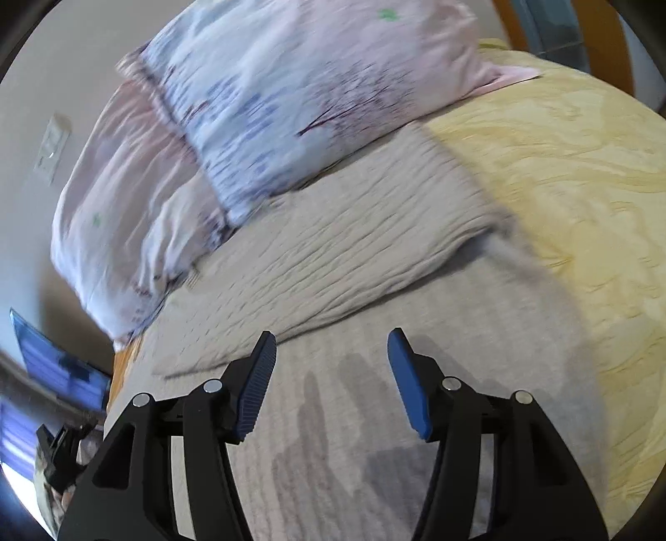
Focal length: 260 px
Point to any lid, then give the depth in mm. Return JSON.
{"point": null, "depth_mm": null}
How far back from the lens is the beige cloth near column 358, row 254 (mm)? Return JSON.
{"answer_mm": 182}
